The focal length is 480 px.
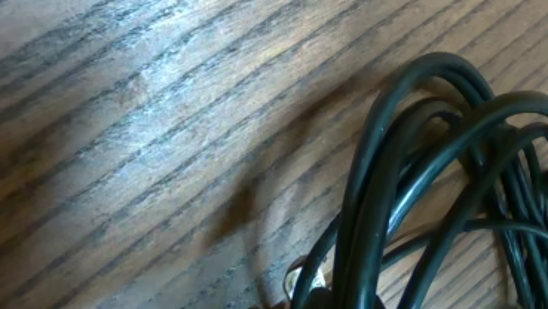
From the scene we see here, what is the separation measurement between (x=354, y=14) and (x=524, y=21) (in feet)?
0.222

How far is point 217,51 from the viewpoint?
0.109 m

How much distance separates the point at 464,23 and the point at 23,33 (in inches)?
4.38

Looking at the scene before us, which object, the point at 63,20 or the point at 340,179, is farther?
the point at 340,179

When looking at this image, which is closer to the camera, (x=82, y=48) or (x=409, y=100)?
(x=82, y=48)

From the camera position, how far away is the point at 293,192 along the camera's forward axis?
4.77 inches

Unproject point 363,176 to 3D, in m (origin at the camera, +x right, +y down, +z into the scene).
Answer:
(0.017, 0.004, 0.092)

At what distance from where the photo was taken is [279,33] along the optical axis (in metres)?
0.114

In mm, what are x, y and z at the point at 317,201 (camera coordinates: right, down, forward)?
(11, 12, 124)

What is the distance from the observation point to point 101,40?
100 millimetres

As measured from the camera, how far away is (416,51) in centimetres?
13.1

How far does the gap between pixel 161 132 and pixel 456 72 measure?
0.078 meters

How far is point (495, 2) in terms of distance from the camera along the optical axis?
0.462 feet

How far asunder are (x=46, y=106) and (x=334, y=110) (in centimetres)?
6.3

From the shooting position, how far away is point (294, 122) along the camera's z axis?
0.119 meters

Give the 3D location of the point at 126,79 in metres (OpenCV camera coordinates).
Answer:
(-0.029, -0.015, 0.102)

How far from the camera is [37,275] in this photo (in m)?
0.101

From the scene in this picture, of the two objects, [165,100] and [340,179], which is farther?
[340,179]

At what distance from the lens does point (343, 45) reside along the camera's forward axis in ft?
0.398

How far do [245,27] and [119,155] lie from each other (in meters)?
0.038
